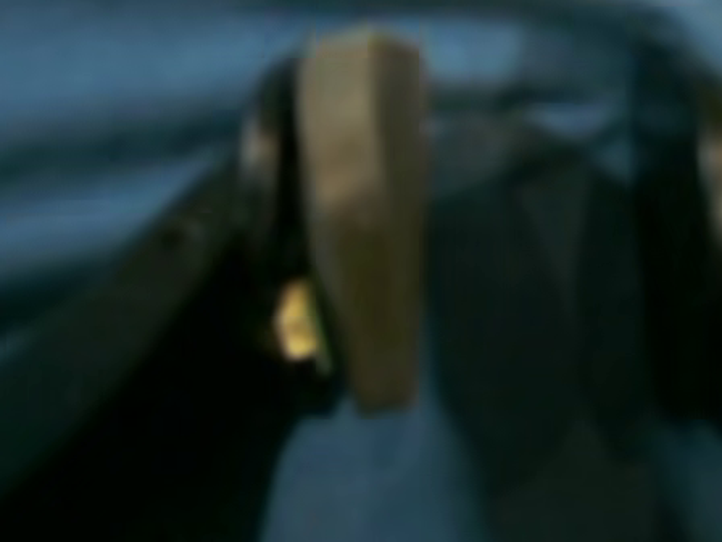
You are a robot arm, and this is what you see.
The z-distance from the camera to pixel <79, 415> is 6.7 centimeters.
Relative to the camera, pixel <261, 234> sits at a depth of 8.8 centimeters.
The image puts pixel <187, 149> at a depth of 12.1 centimeters.
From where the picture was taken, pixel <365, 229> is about 8.6 centimeters away.
